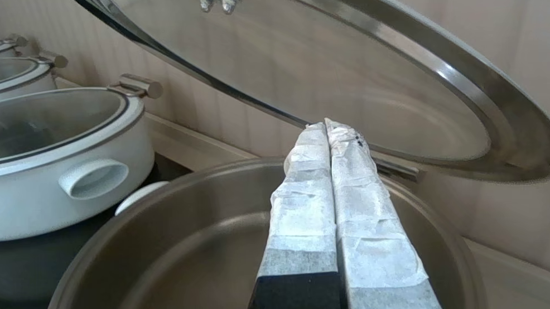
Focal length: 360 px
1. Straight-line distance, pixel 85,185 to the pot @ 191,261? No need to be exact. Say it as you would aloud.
eight inches
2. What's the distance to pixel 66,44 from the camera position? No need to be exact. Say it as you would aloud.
thirty-nine inches
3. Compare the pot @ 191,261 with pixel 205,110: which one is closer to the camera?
the pot @ 191,261
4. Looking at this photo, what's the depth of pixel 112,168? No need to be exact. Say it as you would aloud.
twenty inches
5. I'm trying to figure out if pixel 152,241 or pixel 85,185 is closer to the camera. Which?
pixel 152,241
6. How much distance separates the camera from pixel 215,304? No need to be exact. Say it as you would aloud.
fourteen inches
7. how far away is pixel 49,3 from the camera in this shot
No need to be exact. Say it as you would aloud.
thirty-eight inches
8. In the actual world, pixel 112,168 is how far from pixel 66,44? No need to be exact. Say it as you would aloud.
twenty-six inches
